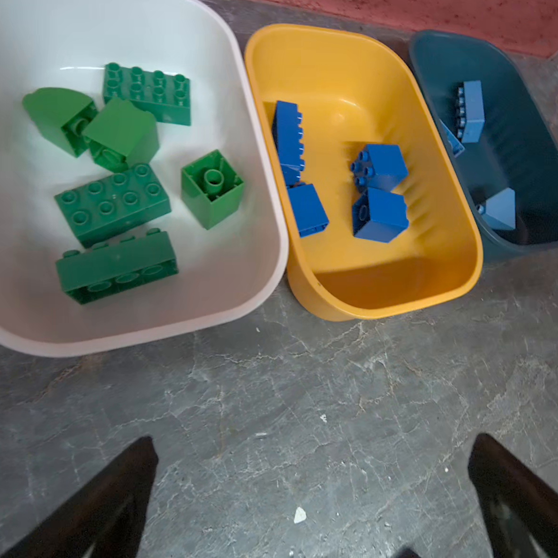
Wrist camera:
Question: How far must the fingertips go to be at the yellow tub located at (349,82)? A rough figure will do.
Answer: 13 in

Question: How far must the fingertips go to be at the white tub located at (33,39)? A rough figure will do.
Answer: 12 in

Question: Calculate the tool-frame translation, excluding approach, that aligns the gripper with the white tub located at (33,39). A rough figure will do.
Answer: 8 in left, 5 in up

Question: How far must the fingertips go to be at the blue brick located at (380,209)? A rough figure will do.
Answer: 9 in

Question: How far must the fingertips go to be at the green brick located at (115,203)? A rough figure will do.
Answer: 8 in

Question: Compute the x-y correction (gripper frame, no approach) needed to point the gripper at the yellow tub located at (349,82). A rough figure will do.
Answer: 2 in right, 4 in up

